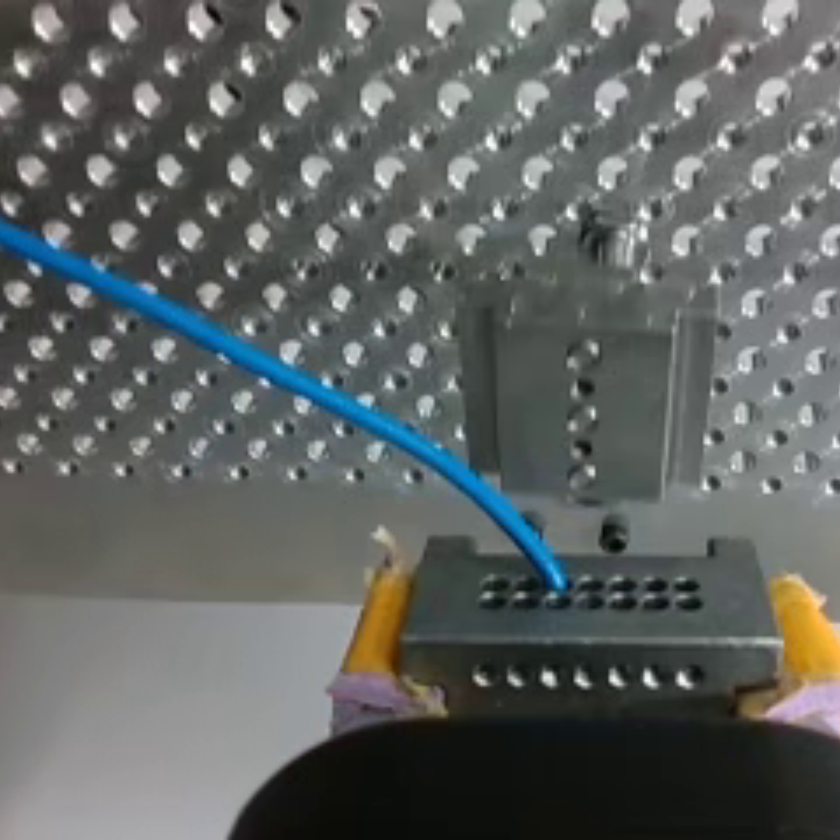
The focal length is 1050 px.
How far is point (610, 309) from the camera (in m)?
0.18
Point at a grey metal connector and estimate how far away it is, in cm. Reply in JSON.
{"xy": [586, 614], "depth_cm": 12.7}
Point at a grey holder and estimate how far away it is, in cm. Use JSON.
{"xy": [586, 411], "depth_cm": 18.6}
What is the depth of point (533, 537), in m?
0.13
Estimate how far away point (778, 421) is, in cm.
32.7
